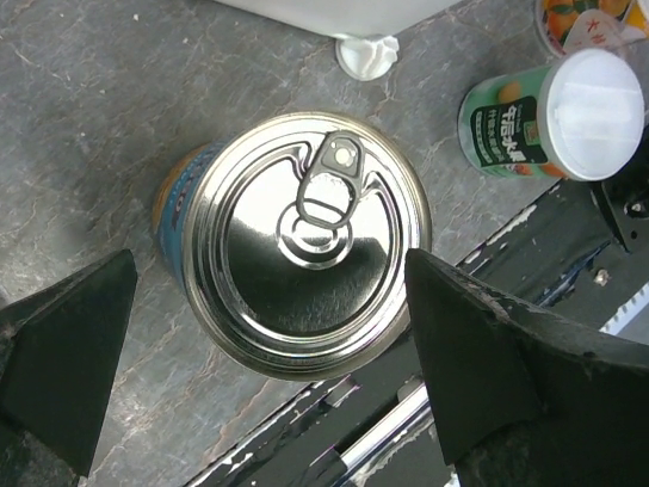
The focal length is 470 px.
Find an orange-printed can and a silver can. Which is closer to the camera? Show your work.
Orange-printed can: pixel (592, 4), depth ≈ 27.8 cm
Silver can: pixel (286, 224), depth ≈ 14.5 cm
Depths: 14.5 < 27.8
Answer: silver can
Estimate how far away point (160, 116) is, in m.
0.234
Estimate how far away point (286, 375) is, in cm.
14.4
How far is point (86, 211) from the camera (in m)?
0.225
